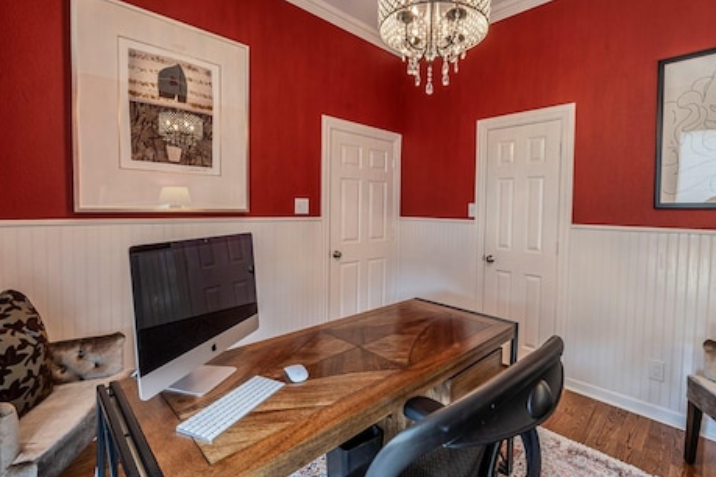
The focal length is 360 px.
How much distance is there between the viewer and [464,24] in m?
1.56

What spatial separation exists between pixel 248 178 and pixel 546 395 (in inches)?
98.2

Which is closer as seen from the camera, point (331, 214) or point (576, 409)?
point (576, 409)

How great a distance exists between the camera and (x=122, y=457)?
0.89 m

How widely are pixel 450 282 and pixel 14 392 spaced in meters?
2.76

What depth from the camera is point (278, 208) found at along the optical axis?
2930mm

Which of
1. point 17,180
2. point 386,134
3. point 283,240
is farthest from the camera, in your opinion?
point 386,134

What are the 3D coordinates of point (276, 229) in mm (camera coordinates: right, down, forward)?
(-592, -80, 2918)

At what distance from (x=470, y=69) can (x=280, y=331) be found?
2721 millimetres

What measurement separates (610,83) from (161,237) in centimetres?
308

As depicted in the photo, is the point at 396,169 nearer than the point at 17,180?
No

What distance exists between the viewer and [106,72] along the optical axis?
2.14 m

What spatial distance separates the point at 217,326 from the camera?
4.14 feet

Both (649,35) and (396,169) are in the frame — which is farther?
(396,169)

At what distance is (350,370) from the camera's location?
1.28 meters

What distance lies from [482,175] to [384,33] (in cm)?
166

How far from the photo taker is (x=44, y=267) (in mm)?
2101

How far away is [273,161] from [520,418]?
8.58ft

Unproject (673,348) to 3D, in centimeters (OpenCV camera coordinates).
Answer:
(194, 67, 202)

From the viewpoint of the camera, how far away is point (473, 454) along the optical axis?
32.4 inches

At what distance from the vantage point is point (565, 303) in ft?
8.30

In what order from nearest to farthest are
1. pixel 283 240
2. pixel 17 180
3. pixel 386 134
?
1. pixel 17 180
2. pixel 283 240
3. pixel 386 134

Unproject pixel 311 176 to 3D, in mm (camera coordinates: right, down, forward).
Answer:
(-357, -528, 3089)
